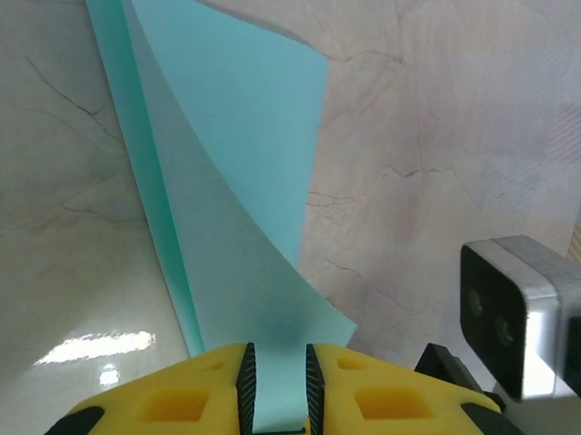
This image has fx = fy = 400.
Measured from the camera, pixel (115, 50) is 9 centimetres away.
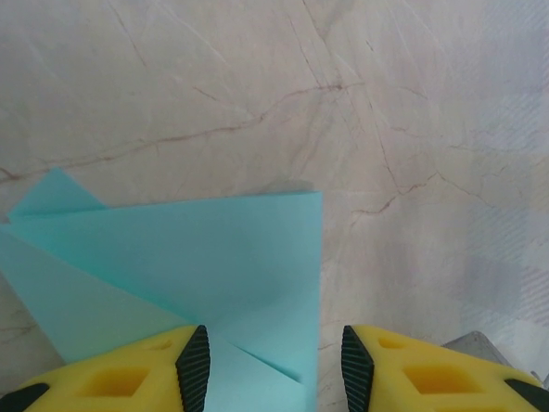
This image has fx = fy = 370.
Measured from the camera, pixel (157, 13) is 8 centimetres away.
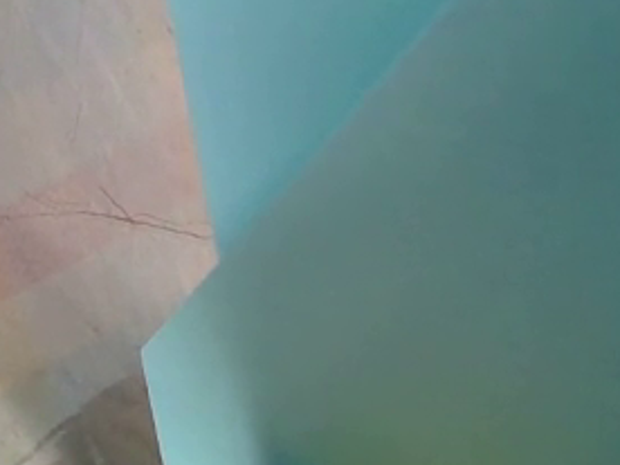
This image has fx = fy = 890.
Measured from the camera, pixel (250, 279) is 9 centimetres away.
